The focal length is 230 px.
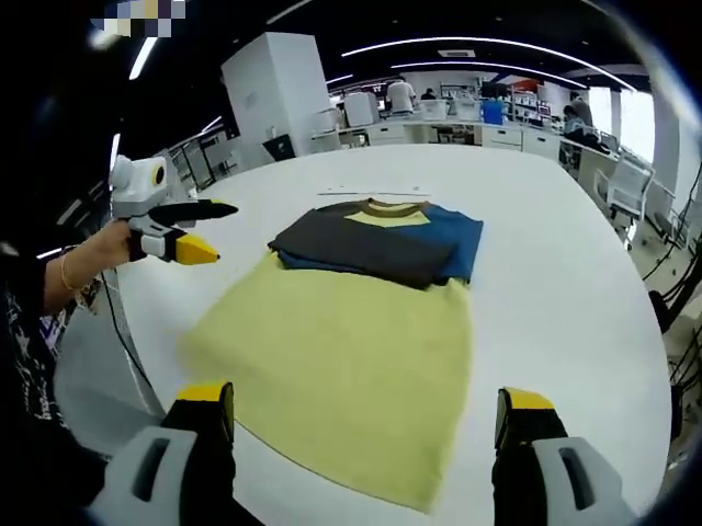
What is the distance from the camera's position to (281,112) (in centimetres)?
209.0

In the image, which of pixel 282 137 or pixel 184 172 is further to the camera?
pixel 184 172

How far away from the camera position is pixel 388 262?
29.7cm

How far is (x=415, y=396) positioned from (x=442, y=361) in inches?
1.61

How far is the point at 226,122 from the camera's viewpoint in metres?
2.366

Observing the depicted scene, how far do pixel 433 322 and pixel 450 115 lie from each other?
8.073 ft

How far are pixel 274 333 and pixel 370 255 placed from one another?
0.162m

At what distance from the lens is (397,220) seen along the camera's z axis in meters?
0.382

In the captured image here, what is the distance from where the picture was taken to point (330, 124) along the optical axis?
2126mm

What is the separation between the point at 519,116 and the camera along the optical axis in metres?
3.906

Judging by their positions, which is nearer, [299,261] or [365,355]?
[365,355]

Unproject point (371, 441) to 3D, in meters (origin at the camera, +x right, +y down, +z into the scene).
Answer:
(0.007, 0.125, 0.150)

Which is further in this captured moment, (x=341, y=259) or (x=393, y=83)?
(x=393, y=83)

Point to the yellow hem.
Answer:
(362,482)

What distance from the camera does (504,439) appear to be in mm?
63

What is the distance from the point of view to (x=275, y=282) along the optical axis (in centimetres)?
32.3

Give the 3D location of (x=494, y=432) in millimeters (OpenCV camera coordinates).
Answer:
(103, 118, 131)

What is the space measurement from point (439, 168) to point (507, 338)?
0.553 m
